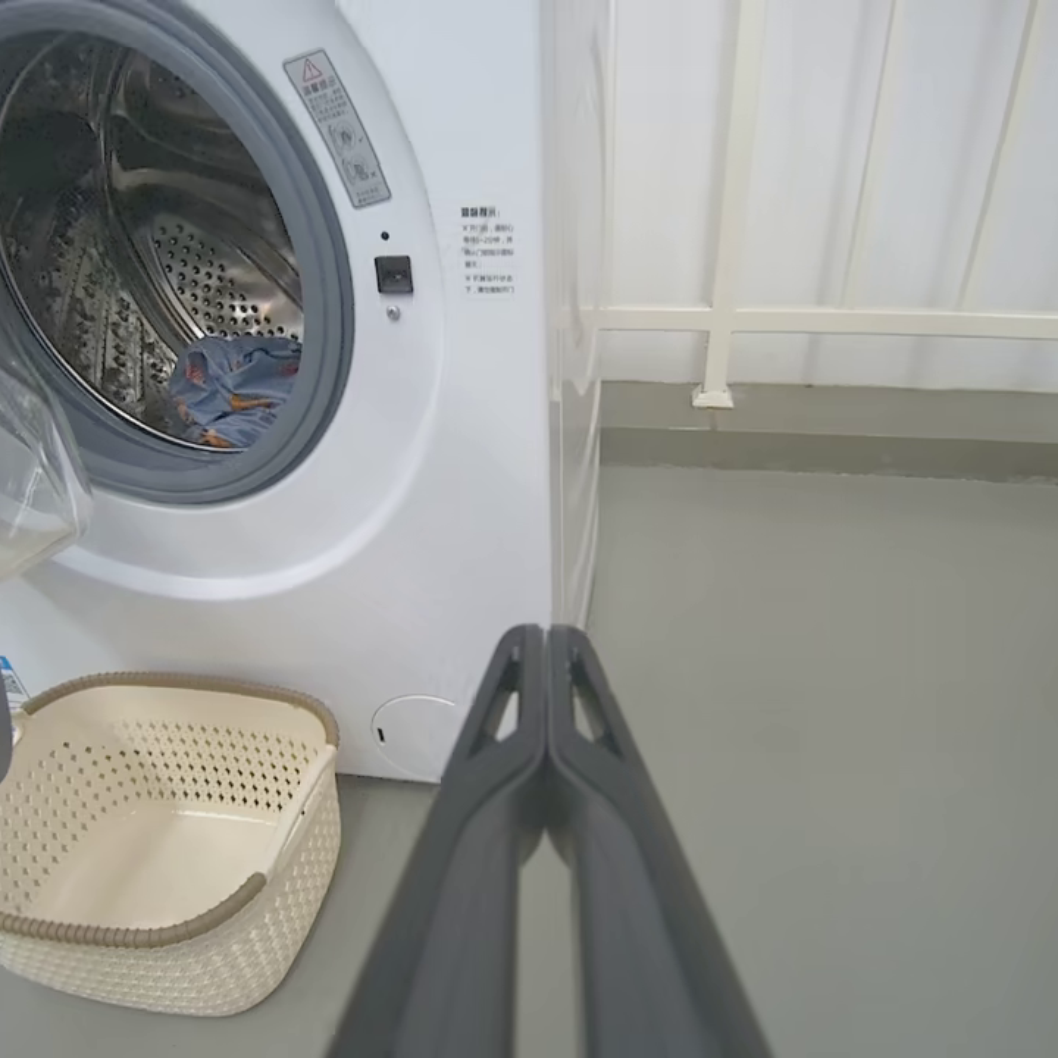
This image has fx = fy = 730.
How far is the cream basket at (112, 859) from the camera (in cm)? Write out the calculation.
True size ≈ 24.0 cm
Opposite edges: (90, 998), (142, 676)
Size in pixels = sqrt((142 - 90)^2 + (998 - 676)^2) = 326 px
Distance from the camera = focal length * true size / size in pixels = 730 * 24.0 / 326 = 53.7 cm
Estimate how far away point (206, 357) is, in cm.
62.9
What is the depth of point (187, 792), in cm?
62.7
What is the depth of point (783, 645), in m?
0.761
